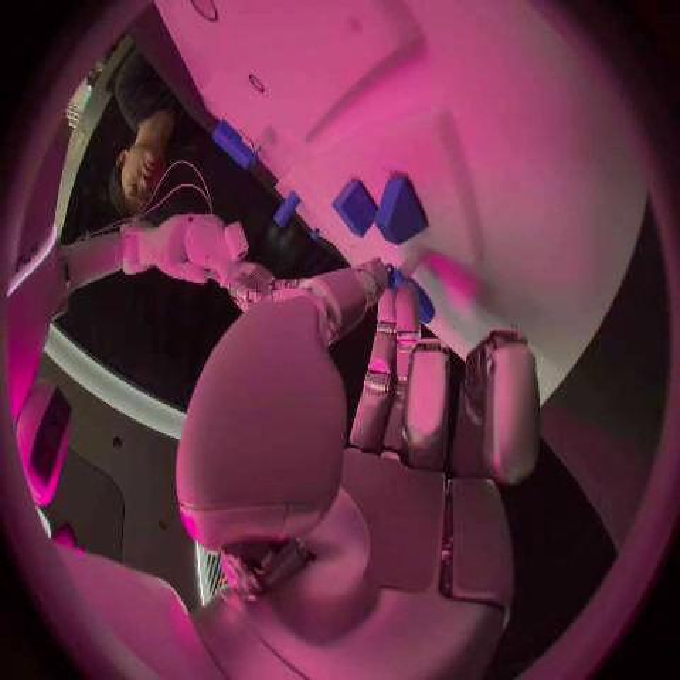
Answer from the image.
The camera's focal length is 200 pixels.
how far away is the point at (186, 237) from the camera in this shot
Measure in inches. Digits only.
10.7
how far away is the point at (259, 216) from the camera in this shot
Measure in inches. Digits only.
21.0
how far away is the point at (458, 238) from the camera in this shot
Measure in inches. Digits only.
2.5
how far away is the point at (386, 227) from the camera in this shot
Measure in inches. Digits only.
2.7
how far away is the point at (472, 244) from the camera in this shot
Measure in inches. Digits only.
2.4
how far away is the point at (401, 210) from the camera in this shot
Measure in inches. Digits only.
2.6
